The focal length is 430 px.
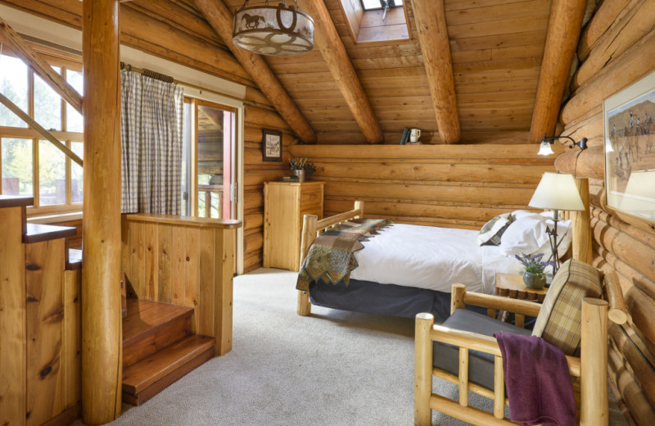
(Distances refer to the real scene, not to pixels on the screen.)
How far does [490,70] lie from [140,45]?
3.41 metres

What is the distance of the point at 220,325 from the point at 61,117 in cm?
187

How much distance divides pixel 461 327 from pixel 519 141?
3.66 metres

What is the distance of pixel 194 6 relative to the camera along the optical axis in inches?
168

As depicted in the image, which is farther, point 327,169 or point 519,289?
point 327,169

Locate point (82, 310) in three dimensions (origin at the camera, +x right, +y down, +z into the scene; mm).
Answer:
(-1279, 510, 2264)

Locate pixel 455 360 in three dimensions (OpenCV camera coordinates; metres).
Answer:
(0.63, 0.73, 2.15)

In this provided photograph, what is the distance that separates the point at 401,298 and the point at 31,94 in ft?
9.81

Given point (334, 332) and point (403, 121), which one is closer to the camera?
point (334, 332)

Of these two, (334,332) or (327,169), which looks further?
(327,169)

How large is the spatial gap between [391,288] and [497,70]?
268cm

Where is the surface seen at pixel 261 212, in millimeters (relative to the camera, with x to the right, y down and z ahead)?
(-865, -5, 5695)

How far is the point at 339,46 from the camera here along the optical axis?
4477mm

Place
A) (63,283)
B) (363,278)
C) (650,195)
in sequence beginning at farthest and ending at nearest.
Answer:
1. (363,278)
2. (63,283)
3. (650,195)

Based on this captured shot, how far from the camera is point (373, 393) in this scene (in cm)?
257

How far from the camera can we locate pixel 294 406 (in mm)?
2414

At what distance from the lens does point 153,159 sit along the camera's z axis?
12.1 ft

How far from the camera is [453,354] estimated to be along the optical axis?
7.06 feet

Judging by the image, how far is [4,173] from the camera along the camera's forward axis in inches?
109

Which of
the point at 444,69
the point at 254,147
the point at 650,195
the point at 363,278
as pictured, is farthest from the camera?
the point at 254,147

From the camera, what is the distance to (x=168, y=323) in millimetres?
2848

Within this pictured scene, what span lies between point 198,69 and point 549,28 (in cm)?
329

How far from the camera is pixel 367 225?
4.36m
